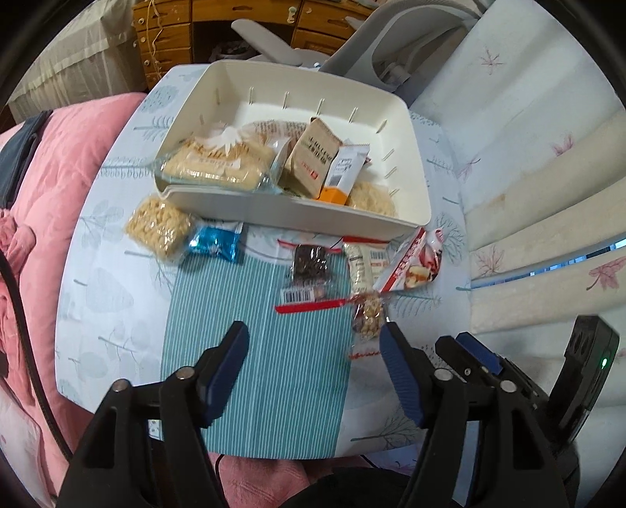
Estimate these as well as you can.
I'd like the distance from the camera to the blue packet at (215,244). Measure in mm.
264 mm
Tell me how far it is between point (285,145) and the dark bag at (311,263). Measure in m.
0.150 m
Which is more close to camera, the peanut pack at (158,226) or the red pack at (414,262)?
The peanut pack
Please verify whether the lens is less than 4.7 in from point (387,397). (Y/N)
N
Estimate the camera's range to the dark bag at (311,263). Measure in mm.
288 mm
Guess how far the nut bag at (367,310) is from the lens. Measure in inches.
10.9 in
